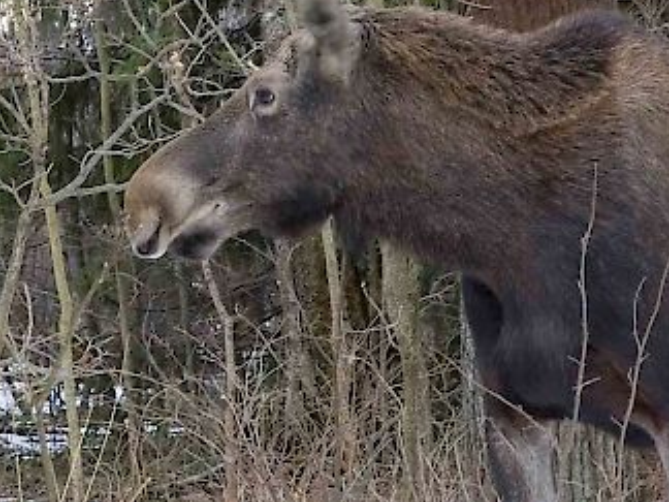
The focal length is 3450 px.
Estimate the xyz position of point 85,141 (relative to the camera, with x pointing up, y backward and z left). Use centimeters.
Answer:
(85, -2694, 194)

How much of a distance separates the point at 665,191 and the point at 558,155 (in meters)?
0.33

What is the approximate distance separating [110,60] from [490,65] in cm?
1570

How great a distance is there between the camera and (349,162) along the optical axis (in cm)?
992

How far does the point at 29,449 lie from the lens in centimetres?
2953

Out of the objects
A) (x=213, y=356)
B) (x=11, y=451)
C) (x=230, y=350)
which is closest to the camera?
(x=230, y=350)

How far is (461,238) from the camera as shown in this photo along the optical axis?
982 centimetres

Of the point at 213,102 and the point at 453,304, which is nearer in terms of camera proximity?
the point at 453,304

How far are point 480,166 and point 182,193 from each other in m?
0.86

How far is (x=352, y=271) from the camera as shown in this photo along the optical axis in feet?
80.5

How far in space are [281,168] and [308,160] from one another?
0.27 ft

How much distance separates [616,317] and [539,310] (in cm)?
29

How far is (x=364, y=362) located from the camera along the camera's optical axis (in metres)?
16.8

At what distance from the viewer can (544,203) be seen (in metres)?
9.68

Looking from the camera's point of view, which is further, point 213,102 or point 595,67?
point 213,102

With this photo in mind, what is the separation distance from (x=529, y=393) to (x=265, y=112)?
1106 millimetres

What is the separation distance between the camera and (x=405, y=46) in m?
10.1

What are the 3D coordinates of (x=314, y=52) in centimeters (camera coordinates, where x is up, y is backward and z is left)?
(57, -989, 6)

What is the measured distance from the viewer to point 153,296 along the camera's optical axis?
1106 inches

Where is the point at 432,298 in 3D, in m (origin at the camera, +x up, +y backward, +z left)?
(-0.27, -19.58, -0.56)

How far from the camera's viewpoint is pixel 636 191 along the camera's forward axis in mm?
9563

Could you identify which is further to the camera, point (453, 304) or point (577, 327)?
point (453, 304)

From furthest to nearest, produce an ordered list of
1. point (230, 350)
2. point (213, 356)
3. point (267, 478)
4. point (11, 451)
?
point (11, 451) → point (213, 356) → point (230, 350) → point (267, 478)
